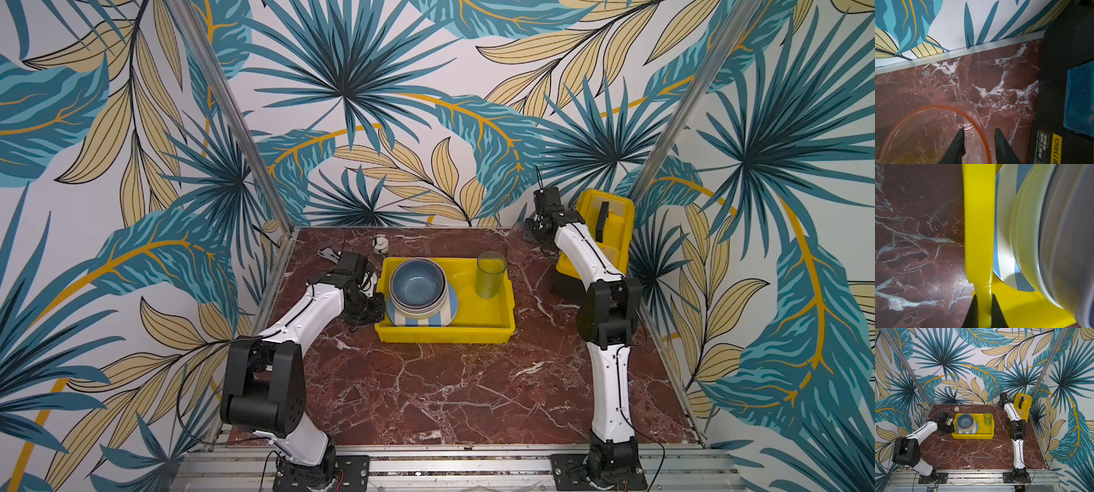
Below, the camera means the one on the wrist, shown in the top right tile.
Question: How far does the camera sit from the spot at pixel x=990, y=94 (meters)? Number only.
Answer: 0.216

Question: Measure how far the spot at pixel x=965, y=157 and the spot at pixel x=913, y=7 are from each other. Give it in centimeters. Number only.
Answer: 26.5

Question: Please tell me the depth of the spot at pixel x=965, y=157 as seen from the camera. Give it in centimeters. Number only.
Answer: 18.5

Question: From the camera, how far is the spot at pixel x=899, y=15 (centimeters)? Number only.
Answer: 13.9

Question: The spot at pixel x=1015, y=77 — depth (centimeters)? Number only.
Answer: 22.3

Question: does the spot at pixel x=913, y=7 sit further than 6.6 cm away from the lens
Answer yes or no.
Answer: yes

